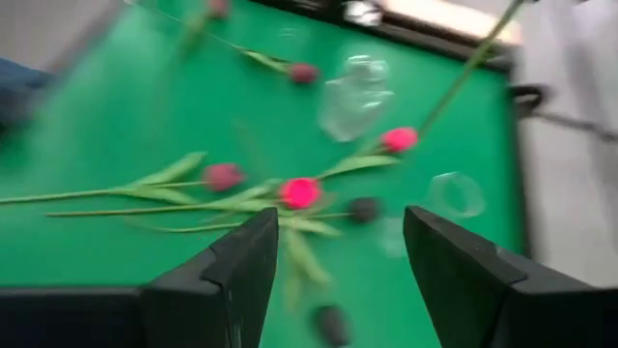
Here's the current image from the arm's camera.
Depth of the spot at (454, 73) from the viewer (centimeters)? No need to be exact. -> I'd estimate 60 cm.
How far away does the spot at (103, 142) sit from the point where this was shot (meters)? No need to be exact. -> The spot at (103, 142) sits about 0.43 m away.
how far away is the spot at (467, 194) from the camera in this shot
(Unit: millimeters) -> About 476 mm.
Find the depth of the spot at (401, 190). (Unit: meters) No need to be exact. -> It's 0.46 m away.
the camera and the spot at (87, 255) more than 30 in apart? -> no
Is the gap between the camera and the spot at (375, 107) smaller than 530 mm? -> yes
